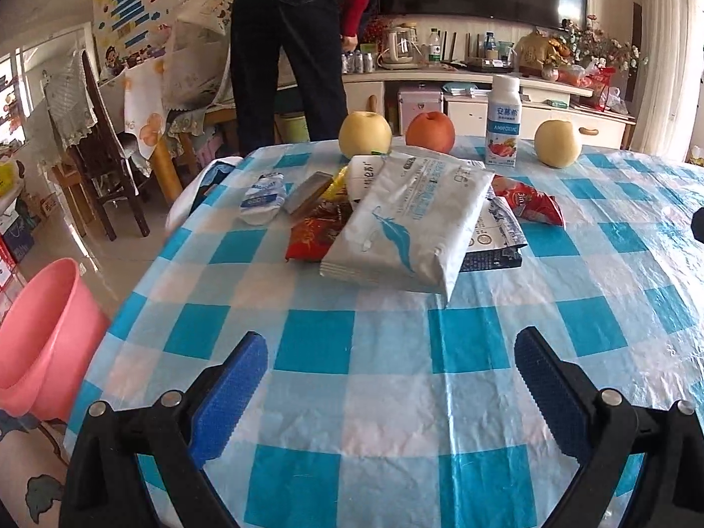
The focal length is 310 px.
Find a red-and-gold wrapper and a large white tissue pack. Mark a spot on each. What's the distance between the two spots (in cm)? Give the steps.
Red-and-gold wrapper: pixel (314, 232), depth ≈ 29.5 cm
Large white tissue pack: pixel (409, 225), depth ≈ 22.7 cm
Gap in the image plane ≈ 8.8 cm
Depth gap = 29.5 - 22.7 = 6.8 cm
Distance = √(gap in the image plane² + depth gap²) = √(8.8² + 6.8²) = 11.1 cm
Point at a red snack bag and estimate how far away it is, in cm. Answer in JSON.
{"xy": [530, 202], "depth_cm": 33.3}
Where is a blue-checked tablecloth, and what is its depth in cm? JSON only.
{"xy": [385, 400], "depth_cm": 19.4}
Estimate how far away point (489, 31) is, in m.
1.35
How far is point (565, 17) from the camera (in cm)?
118.9
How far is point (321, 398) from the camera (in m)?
0.20
